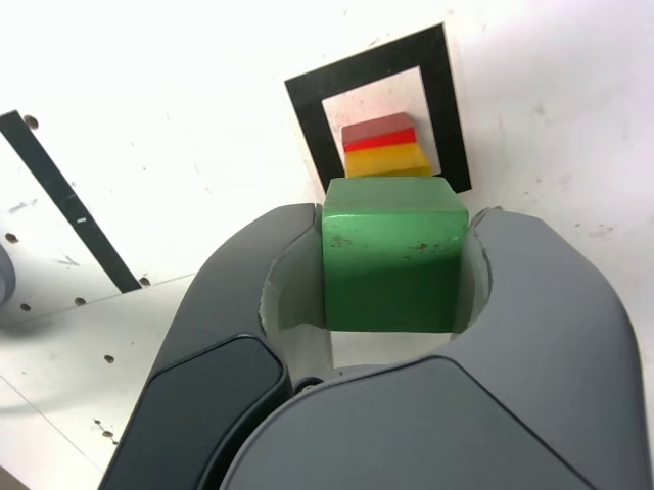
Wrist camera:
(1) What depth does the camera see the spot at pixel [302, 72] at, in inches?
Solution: 9.5 in
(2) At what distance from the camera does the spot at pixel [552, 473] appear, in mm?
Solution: 47 mm
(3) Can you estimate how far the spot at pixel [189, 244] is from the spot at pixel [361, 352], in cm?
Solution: 17.0 cm
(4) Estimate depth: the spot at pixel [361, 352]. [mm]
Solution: 347 mm
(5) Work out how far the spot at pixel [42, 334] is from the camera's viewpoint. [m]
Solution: 0.356 m
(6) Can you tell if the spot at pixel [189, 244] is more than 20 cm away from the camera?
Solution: yes
